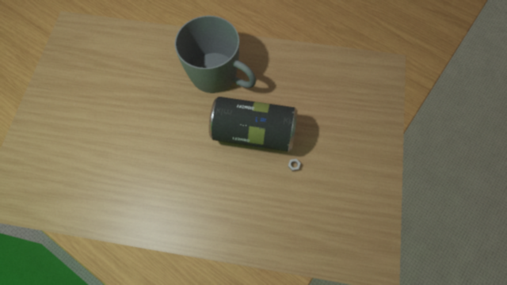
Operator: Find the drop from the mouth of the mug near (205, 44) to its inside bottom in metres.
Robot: About 0.082 m.
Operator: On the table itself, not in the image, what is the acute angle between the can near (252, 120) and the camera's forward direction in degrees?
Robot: About 78 deg.
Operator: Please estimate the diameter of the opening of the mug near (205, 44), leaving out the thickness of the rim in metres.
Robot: About 0.091 m.
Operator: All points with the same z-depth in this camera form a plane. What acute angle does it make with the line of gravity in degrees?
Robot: About 68 deg.
